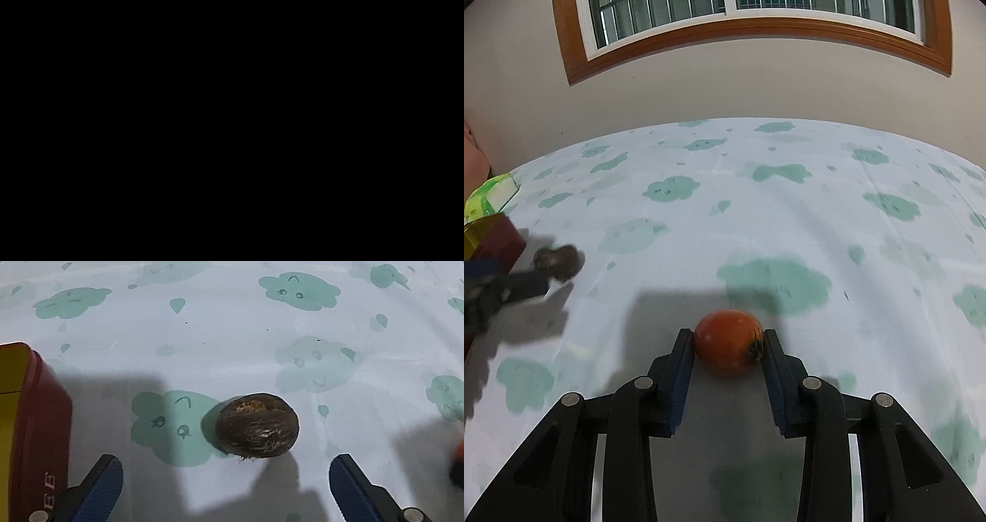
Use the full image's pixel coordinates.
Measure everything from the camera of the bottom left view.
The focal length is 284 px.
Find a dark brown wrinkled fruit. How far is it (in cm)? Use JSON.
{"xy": [257, 425], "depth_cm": 12.3}
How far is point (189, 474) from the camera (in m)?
0.139
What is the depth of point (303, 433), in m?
0.155
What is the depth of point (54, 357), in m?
0.171
